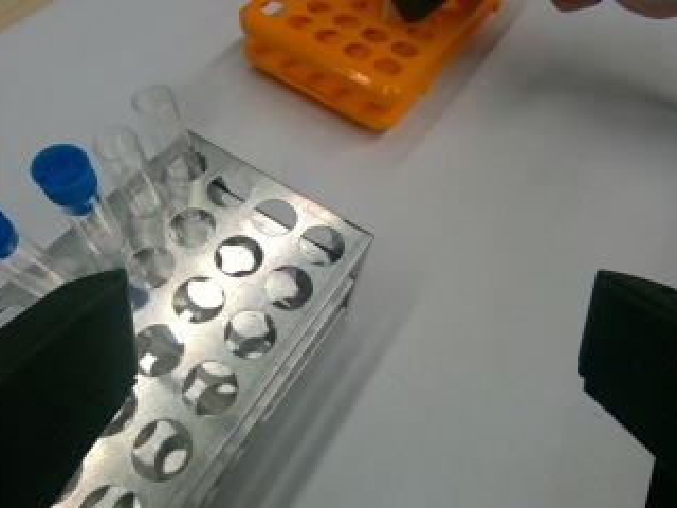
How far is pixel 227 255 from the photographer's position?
179 mm

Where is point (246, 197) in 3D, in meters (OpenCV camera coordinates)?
(-0.041, -0.025, 0.201)

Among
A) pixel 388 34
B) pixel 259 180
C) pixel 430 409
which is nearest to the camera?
pixel 259 180

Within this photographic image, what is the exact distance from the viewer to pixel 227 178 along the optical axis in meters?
0.201

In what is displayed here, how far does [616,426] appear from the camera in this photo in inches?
9.55

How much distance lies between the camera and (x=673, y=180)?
340 millimetres

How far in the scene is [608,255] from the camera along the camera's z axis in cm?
29.8

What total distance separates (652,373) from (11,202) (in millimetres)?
307

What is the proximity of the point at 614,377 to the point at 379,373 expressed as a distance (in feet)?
0.540

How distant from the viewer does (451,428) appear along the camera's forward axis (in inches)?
9.06

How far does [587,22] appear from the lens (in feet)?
1.402

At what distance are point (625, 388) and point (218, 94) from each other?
309 millimetres

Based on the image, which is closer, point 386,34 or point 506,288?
point 506,288

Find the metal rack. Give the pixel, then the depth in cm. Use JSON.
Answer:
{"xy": [259, 307], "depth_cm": 16.8}

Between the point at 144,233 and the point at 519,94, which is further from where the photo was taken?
the point at 519,94

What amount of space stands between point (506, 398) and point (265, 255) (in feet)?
0.496

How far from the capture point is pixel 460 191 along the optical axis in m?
0.308

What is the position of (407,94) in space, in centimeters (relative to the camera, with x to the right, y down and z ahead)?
(4.3, -10.0, 28.9)
